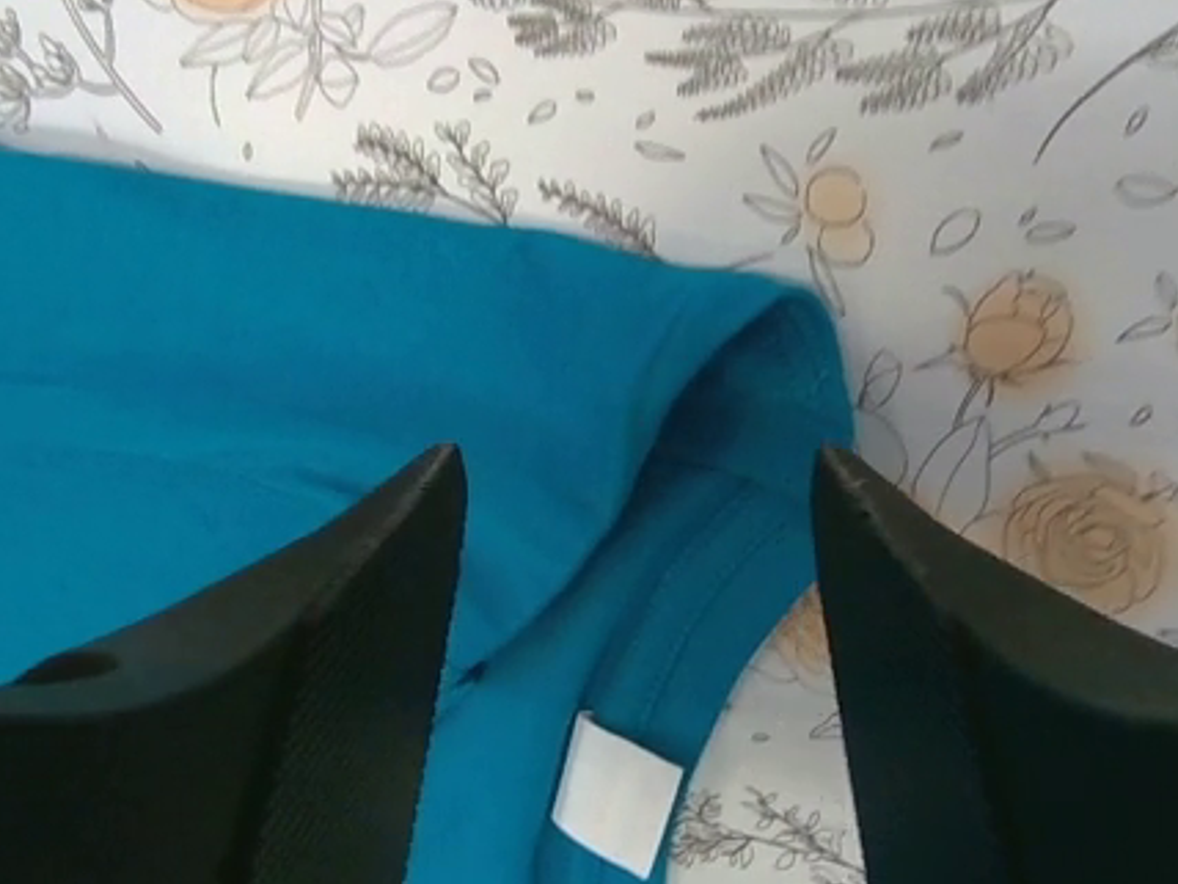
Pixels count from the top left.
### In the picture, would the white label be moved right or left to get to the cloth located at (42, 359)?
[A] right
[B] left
[B] left

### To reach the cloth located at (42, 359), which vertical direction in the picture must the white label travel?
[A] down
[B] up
[B] up

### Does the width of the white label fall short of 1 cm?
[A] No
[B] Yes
[A] No

